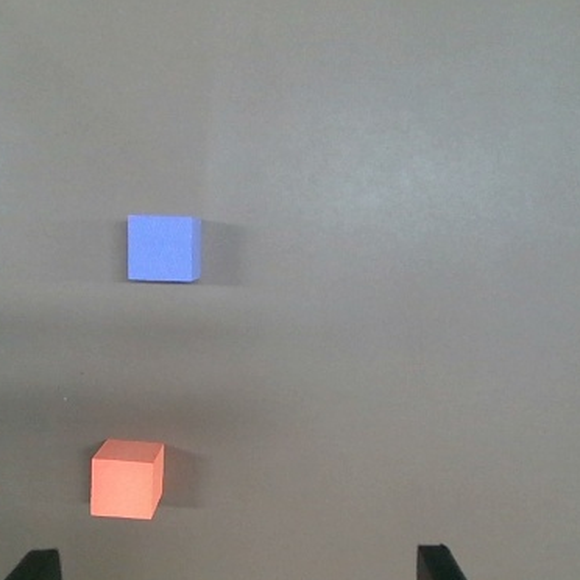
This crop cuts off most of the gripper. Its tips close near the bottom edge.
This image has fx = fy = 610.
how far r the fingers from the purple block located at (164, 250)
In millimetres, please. Something like 431 mm.
